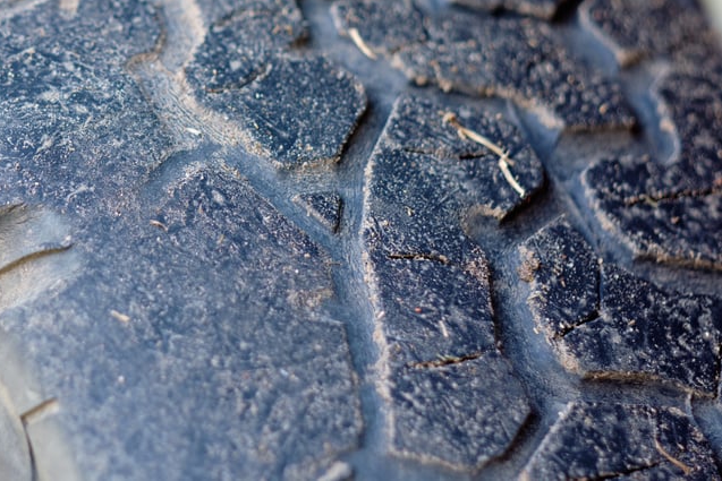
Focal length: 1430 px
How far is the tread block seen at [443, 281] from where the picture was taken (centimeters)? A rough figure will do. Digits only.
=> 23
